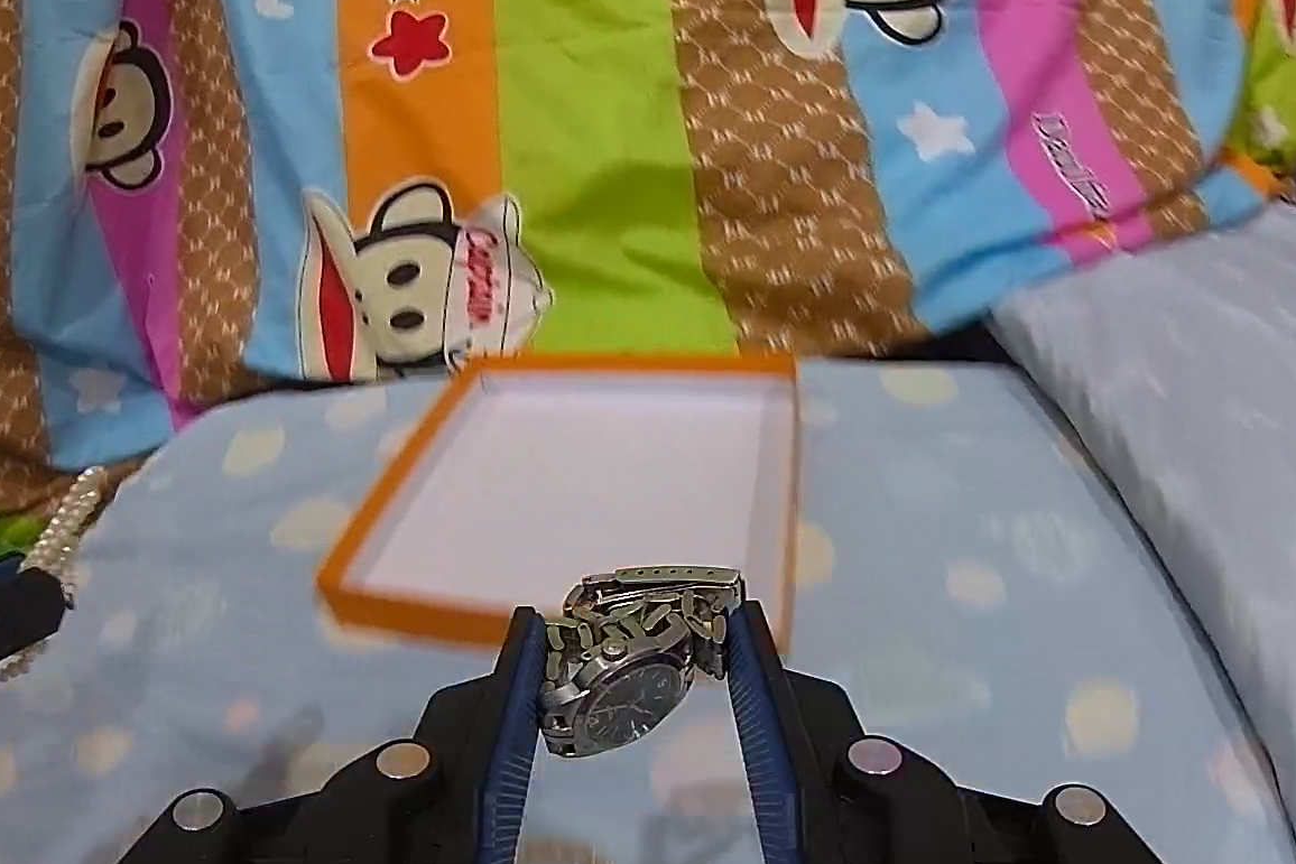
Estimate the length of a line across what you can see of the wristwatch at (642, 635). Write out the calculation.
Real size ≈ 3.1 cm
Edges: (642, 567), (642, 735)
Apparent size = 735 - 567 = 168 px
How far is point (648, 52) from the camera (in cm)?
48.4
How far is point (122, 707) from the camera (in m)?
0.268
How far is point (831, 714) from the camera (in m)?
0.080
